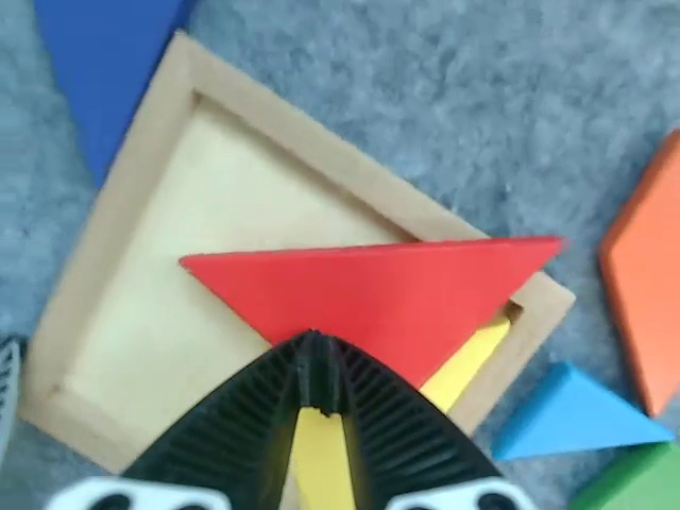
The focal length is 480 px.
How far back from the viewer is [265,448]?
3.33 inches

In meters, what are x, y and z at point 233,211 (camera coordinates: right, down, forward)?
(-0.033, -0.012, 0.134)

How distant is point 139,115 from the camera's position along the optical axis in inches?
4.75

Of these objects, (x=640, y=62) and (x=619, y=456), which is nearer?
(x=640, y=62)

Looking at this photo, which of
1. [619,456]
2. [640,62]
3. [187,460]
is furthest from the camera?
[619,456]

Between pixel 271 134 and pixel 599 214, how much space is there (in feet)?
0.29

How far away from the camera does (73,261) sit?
0.13m

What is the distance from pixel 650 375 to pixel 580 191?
52 millimetres

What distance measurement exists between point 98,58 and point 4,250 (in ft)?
0.22

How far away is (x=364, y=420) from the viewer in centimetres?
9.3

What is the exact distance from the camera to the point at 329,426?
13.7 centimetres

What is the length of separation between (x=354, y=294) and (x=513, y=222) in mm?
47

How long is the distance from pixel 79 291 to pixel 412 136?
0.346ft

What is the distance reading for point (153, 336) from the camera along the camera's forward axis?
0.14 meters

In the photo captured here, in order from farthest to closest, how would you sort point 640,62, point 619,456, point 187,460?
1. point 619,456
2. point 640,62
3. point 187,460

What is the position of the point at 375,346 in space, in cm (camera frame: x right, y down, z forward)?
(0.6, 2.3, 12.2)

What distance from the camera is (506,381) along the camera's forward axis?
0.426 ft

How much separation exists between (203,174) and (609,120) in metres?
0.11

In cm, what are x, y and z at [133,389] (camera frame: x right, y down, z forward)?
(-6.8, 4.1, 14.9)

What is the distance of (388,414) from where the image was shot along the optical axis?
0.09 metres

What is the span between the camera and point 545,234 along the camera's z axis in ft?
0.42

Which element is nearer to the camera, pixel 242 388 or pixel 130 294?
pixel 242 388

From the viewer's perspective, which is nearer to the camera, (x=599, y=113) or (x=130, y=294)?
(x=599, y=113)
